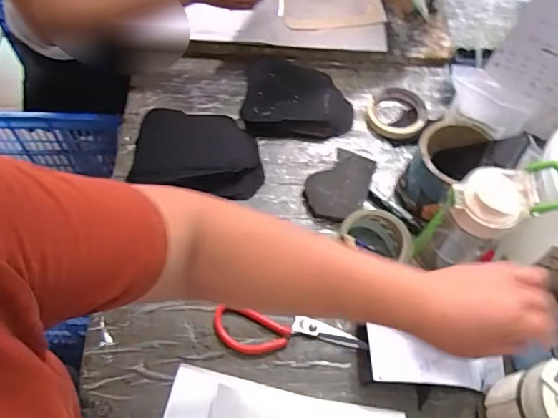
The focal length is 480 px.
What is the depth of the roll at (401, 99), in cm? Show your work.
Opposite edges: (365, 115), (428, 115)
Actual size ≈ 10.3 cm
Size in the image = 428 − 365 = 63 px
Distance from the camera = focal length × actual size / size in the image = 480 × 10.3 / 63 = 78.5 cm
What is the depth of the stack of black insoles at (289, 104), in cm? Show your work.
Opposite edges: (239, 111), (353, 111)
Actual size ≈ 18.5 cm
Size in the image = 353 − 239 = 114 px
Distance from the camera = focal length × actual size / size in the image = 480 × 18.5 / 114 = 77.9 cm
